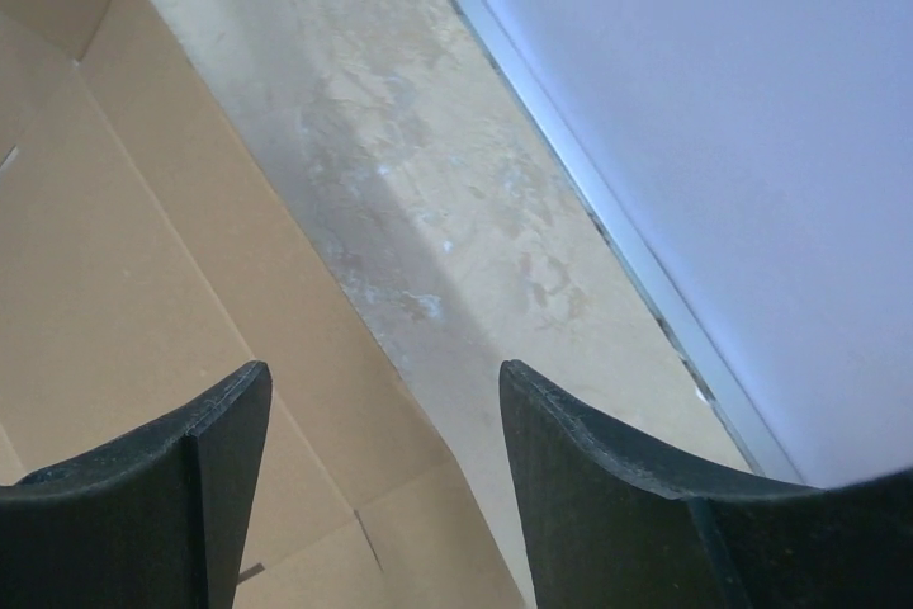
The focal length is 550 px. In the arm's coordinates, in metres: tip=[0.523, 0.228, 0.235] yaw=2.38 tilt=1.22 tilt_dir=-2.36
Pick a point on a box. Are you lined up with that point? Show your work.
Box: at (119, 273)
Going straight down, the gripper lands at: (375, 413)
Gap right in the picture ~ -0.130 m
Gap up in the picture ~ 0.077 m
Picture right, in the arm's axes = (cos(yaw), sin(yaw)) = (cos(2.38), sin(2.38)) = (-0.724, 0.690)
Picture up, in the arm's axes = (-sin(yaw), cos(yaw)) = (-0.690, -0.724)
Move = gap right * picture right + gap up * picture up = -0.130 * (-0.724, 0.690) + 0.077 * (-0.690, -0.724) = (0.041, -0.145) m
Goal = tip + move = (0.523, 0.228) + (0.041, -0.145) = (0.564, 0.083) m
Length of the move = sqrt(0.041**2 + (-0.145)**2) = 0.151 m
Lined up (within 0.02 m)? 0.151 >= 0.02, so no
